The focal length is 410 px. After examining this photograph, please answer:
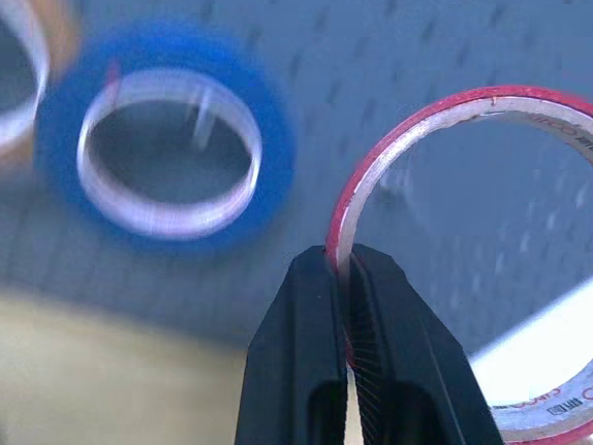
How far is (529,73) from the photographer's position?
233 millimetres

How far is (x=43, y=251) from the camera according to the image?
0.254 m

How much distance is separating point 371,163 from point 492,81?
187 mm

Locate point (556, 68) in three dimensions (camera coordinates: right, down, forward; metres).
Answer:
(0.150, -0.089, 0.233)

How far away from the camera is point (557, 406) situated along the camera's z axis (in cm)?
9.8

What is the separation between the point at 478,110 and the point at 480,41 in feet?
0.545

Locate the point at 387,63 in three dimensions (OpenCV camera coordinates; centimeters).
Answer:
(4.9, -8.5, 21.7)

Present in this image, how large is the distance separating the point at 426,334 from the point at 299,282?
0.023 metres

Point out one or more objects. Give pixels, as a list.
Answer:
- thin red tape ring (485, 272)

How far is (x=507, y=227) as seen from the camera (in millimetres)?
280

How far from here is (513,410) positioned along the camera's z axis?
0.319ft

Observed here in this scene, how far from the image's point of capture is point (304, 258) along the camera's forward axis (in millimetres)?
83

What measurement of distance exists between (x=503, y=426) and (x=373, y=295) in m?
0.051

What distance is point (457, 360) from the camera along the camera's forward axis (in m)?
0.066

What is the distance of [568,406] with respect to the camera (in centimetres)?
9.8
